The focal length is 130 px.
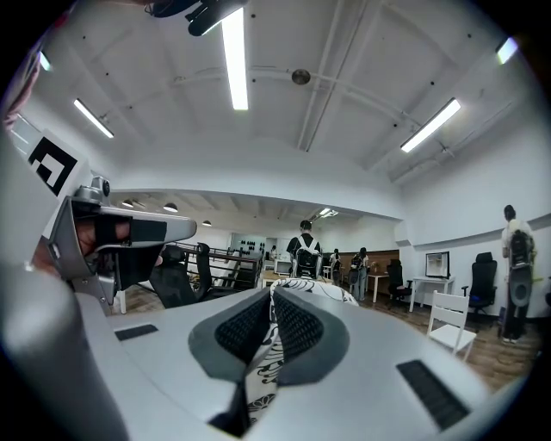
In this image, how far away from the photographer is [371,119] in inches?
60.46

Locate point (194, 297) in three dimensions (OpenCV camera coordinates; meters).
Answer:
(-0.765, 0.702, 0.970)

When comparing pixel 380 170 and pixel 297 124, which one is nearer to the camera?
pixel 297 124

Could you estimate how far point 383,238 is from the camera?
3.12 m

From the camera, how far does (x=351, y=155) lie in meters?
2.46

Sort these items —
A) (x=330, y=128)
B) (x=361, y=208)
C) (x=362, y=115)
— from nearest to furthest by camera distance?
(x=362, y=115) → (x=330, y=128) → (x=361, y=208)

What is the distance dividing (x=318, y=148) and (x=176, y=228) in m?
2.95

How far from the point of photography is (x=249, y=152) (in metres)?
2.28

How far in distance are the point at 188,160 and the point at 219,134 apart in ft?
2.74

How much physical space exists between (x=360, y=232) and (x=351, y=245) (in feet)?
2.15

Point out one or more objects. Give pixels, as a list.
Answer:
- patterned cushion [312, 290]

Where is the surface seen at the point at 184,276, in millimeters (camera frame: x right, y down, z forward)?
(-853, 513, 991)

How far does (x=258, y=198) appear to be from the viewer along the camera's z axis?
2222 mm

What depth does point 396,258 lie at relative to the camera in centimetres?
262.8

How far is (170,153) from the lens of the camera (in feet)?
7.06

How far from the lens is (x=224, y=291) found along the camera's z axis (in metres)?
1.30

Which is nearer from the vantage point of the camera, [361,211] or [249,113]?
[249,113]

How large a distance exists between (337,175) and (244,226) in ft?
11.96
